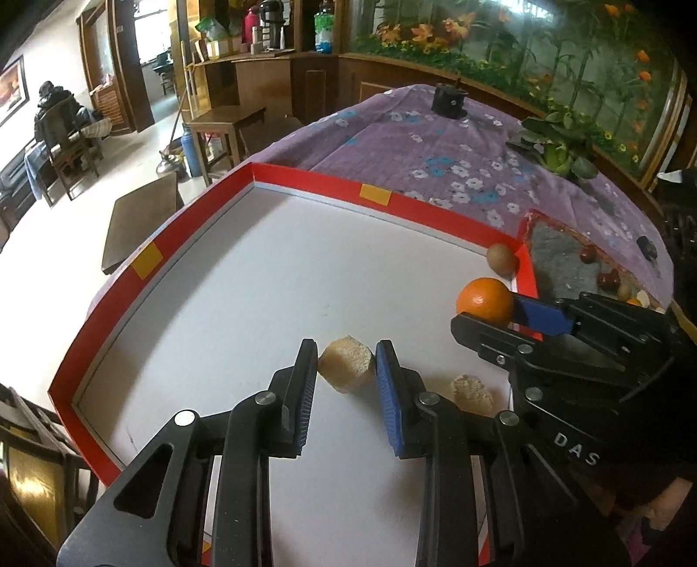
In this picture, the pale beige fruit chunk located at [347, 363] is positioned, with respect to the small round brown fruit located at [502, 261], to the left.
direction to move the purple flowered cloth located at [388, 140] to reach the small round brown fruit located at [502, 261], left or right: right
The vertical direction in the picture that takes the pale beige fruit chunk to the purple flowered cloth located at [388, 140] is up.
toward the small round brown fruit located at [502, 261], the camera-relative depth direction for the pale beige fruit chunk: farther
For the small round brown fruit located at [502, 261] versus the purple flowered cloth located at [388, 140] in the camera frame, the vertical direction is down.
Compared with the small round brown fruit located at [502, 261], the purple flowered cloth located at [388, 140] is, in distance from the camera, farther.
